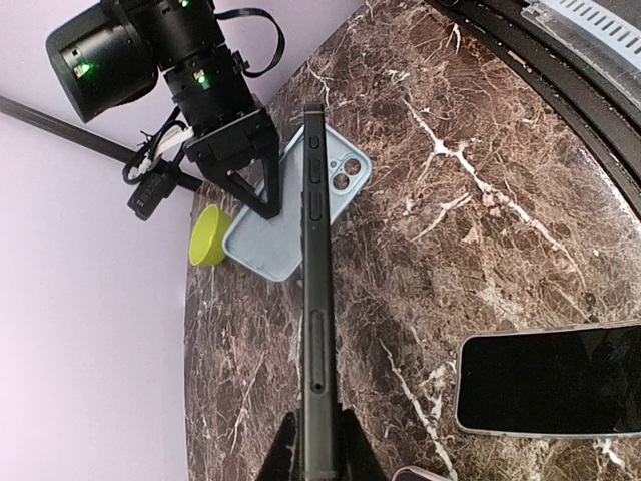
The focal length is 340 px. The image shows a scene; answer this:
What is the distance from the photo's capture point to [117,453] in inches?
18.13

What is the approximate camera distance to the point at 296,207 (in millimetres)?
308

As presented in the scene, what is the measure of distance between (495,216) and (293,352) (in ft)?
0.869

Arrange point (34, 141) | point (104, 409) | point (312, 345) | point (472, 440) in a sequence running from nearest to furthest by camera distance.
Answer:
point (312, 345), point (472, 440), point (104, 409), point (34, 141)

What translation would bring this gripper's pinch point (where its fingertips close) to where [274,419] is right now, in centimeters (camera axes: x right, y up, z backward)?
(-4.8, -16.2, -28.6)

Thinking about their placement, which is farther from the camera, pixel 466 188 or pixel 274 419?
pixel 274 419

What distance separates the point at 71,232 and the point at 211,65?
0.616 meters

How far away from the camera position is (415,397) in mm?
259

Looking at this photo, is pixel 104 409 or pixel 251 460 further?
pixel 104 409

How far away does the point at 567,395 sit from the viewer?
0.538 ft

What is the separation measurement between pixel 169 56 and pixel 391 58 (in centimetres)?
32.8

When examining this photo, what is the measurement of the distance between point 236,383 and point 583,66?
22.08 inches

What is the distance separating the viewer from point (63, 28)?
15.1 centimetres

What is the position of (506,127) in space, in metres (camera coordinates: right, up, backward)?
(0.176, 0.103, -0.265)

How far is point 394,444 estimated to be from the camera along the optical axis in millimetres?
255

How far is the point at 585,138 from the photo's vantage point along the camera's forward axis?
20.5 cm

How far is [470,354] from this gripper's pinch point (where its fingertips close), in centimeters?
17.9

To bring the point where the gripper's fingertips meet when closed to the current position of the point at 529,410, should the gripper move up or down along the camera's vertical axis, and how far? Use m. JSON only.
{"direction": "down", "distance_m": 0.059}

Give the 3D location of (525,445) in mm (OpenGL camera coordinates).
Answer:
(148, -142, -177)

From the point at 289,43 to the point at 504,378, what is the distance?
722 mm

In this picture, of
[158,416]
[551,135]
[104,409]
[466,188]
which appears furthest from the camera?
[158,416]

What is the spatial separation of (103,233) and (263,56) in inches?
21.04

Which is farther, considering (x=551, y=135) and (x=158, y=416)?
(x=158, y=416)

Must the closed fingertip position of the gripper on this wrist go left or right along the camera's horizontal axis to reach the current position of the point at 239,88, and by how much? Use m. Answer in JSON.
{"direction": "left", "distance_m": 0.055}

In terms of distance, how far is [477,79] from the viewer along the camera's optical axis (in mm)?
303

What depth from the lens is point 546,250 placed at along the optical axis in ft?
0.702

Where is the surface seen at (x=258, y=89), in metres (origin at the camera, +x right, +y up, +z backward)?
(-0.125, 0.356, -0.748)
